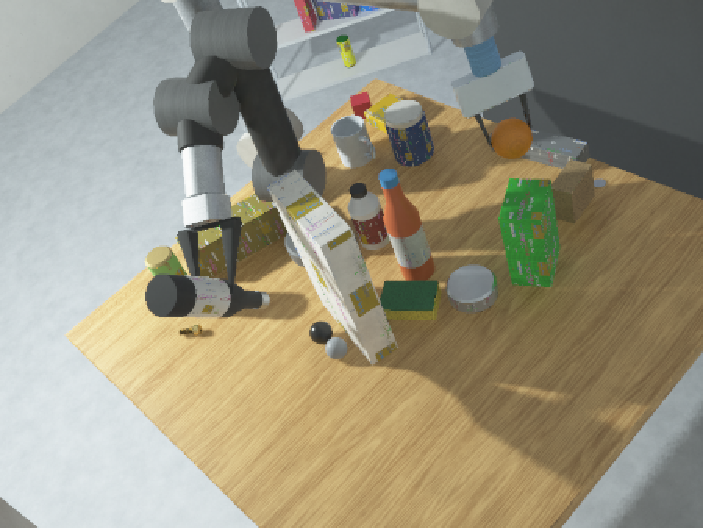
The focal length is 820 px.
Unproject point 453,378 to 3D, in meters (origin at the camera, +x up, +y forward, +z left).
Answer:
(-0.181, 1.295, -0.161)

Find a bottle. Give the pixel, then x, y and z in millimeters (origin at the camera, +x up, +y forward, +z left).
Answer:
[199,297], at (-48, 1180, 217)

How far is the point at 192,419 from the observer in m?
1.385

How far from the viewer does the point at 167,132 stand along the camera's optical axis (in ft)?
4.270

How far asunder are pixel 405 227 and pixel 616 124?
31.85 inches

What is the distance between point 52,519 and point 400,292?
60.61 inches

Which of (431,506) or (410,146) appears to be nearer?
(431,506)

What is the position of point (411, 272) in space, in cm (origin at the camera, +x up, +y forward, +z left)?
(-1.5, 143.3, -10.5)

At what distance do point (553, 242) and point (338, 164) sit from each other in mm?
551

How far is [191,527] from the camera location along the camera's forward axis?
7.392 ft

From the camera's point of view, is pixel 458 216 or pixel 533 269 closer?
pixel 533 269

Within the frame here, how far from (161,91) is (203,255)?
1.258 ft

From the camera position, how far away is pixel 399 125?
1.587m

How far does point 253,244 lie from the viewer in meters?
1.607

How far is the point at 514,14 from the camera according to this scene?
190.9cm

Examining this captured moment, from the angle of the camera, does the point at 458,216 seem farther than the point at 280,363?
Yes

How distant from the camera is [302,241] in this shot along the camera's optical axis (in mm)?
1273

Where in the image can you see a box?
[572, 191]

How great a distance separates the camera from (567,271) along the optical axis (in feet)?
4.515
